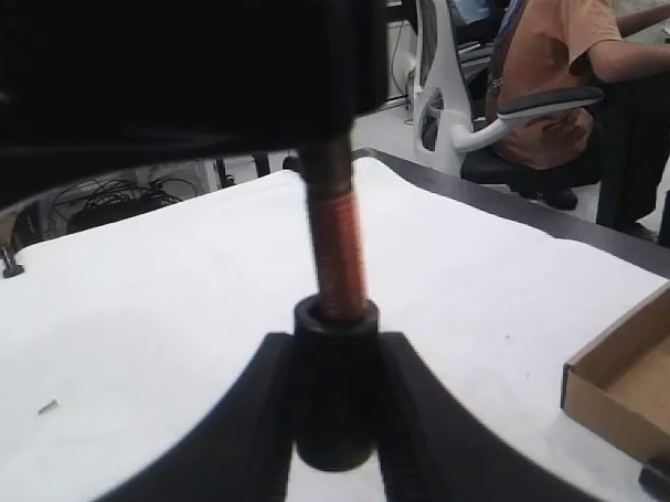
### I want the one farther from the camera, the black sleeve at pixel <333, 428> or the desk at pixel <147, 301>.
The desk

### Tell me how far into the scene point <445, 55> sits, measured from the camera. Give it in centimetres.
141.8 centimetres

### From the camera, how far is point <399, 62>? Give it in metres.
3.487 metres

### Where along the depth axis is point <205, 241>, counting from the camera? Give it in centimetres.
64.5 centimetres

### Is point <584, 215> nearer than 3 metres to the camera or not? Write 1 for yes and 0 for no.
1

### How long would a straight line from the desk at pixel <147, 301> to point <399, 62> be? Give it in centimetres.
326.9 centimetres

